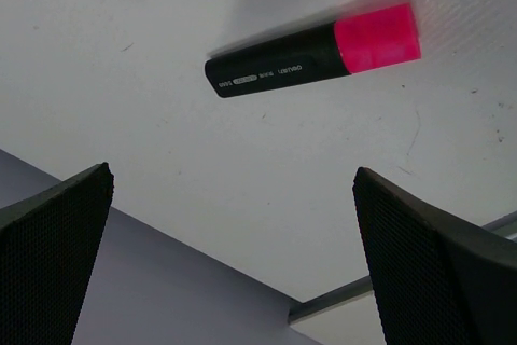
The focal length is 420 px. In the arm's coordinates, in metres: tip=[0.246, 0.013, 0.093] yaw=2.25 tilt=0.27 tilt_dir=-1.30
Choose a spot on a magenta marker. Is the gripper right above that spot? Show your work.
Magenta marker: pixel (363, 42)
Spot straight below the gripper: (276, 55)
Offset right in the picture ≈ 0.039 m
Offset up in the picture ≈ 0.015 m
Picture right, in the arm's axes = (cos(yaw), sin(yaw)) = (cos(2.25), sin(2.25)) = (-0.628, 0.778)
Picture up, in the arm's axes = (-sin(yaw), cos(yaw)) = (-0.778, -0.628)
Move = offset right × picture right + offset up × picture up = 0.039 × (-0.628, 0.778) + 0.015 × (-0.778, -0.628) = (-0.036, 0.021) m
New position = tip + move = (0.246, 0.013) + (-0.036, 0.021) = (0.210, 0.034) m
Distance to move = √((-0.036)² + 0.021²) = 0.042 m
Lined up (within 0.02 m)? 0.042 ≥ 0.02, so no
